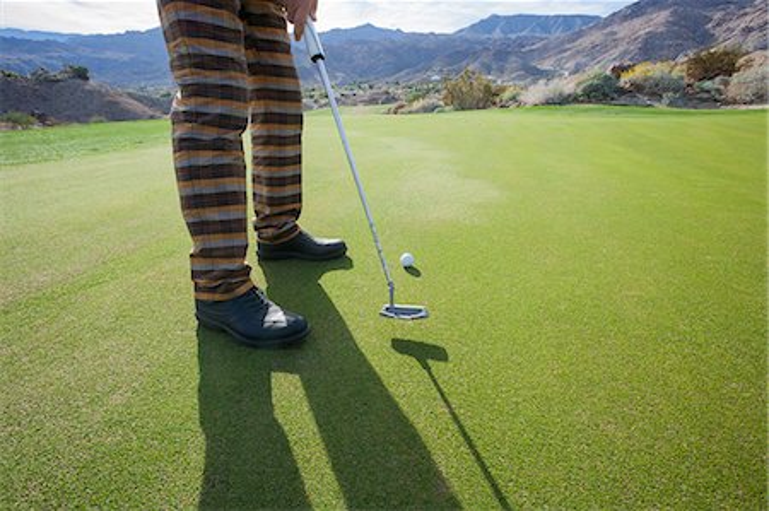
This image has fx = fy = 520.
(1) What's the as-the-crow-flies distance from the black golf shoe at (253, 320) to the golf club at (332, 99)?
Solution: 0.58 m
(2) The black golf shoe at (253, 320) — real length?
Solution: 0.26 m
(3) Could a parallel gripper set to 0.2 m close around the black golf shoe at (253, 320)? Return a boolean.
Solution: true
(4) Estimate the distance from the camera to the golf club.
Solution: 1.30 m
